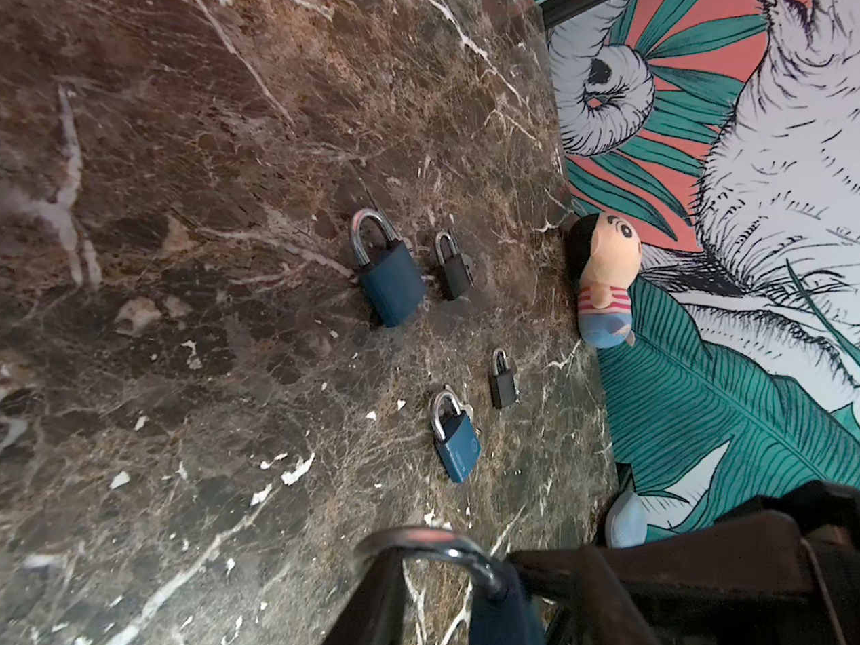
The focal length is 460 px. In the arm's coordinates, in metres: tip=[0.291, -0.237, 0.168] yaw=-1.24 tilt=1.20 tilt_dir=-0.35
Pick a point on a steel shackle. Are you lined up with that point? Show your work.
Steel shackle: pixel (366, 211)
Going straight down, the gripper lands at: (119, 536)
Offset right in the picture ≈ 0.091 m
Offset up in the picture ≈ 0.169 m
Picture right, in the arm's axes = (cos(yaw), sin(yaw)) = (cos(-1.24), sin(-1.24)) = (0.325, -0.946)
Picture up, in the arm's axes = (-sin(yaw), cos(yaw)) = (0.946, 0.325)
Move = offset right * picture right + offset up * picture up = 0.091 * (0.325, -0.946) + 0.169 * (0.946, 0.325) = (0.189, -0.031) m
Goal = tip + move = (0.291, -0.237) + (0.189, -0.031) = (0.480, -0.268) m
Distance to move = sqrt(0.189^2 + (-0.031)^2) = 0.192 m
Lined up (within 0.02 m)? 0.192 >= 0.02, so no
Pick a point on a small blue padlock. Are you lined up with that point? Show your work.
Small blue padlock: pixel (393, 285)
Going straight down, the gripper lands at: (119, 536)
Offset right in the picture ≈ 0.116 m
Offset up in the picture ≈ 0.131 m
Picture right, in the arm's axes = (cos(yaw), sin(yaw)) = (cos(-1.24), sin(-1.24)) = (0.325, -0.946)
Picture up, in the arm's axes = (-sin(yaw), cos(yaw)) = (0.946, 0.325)
Move = offset right * picture right + offset up * picture up = 0.116 * (0.325, -0.946) + 0.131 * (0.946, 0.325) = (0.162, -0.067) m
Goal = tip + move = (0.291, -0.237) + (0.162, -0.067) = (0.453, -0.304) m
Distance to move = sqrt(0.162^2 + (-0.067)^2) = 0.175 m
Lined up (within 0.02 m)? 0.175 >= 0.02, so no
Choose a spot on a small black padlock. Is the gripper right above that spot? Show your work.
Small black padlock: pixel (456, 279)
Going straight down, the gripper lands at: (119, 536)
Offset right in the picture ≈ 0.195 m
Offset up in the picture ≈ 0.165 m
Picture right, in the arm's axes = (cos(yaw), sin(yaw)) = (cos(-1.24), sin(-1.24)) = (0.325, -0.946)
Picture up, in the arm's axes = (-sin(yaw), cos(yaw)) = (0.946, 0.325)
Move = offset right * picture right + offset up * picture up = 0.195 * (0.325, -0.946) + 0.165 * (0.946, 0.325) = (0.219, -0.131) m
Goal = tip + move = (0.291, -0.237) + (0.219, -0.131) = (0.510, -0.368) m
Distance to move = sqrt(0.219^2 + (-0.131)^2) = 0.255 m
Lined up (within 0.02 m)? 0.255 >= 0.02, so no
